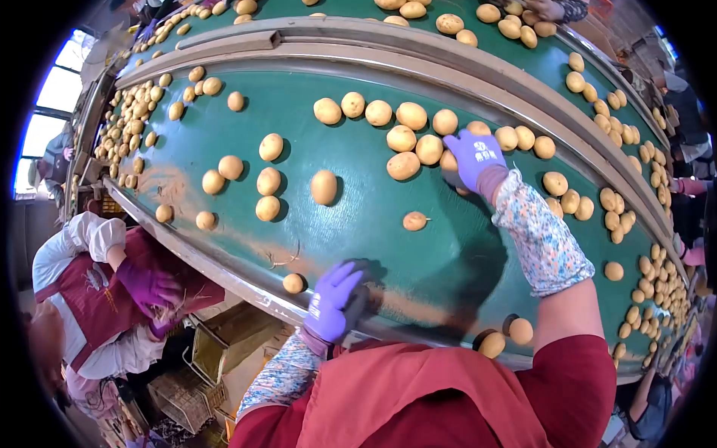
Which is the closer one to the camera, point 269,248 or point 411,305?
point 411,305

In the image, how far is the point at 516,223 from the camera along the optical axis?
9.95 inches

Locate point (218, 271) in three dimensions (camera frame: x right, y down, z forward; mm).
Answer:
(-306, 100, 432)

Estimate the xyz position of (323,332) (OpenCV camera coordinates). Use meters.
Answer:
(-0.055, 0.165, 0.324)

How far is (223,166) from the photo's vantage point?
1.419 ft

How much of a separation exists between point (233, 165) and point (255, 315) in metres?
0.804

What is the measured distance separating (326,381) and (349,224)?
29.1 cm

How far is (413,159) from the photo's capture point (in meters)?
0.395

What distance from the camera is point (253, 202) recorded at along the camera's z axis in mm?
483

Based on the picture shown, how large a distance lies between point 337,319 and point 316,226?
201 mm

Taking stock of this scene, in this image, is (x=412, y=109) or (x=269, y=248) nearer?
(x=412, y=109)

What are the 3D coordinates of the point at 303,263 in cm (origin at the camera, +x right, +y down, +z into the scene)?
(-11.3, 8.0, 46.2)

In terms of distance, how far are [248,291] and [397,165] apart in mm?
380

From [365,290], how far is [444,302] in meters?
0.172

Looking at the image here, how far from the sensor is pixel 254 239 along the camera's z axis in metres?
0.482

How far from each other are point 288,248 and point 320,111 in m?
0.286

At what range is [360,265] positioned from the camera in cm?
36.8

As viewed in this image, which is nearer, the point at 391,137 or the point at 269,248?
the point at 391,137

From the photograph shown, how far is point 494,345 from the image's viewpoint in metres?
0.362

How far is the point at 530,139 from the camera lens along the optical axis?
349 mm

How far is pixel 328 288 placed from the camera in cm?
34.3
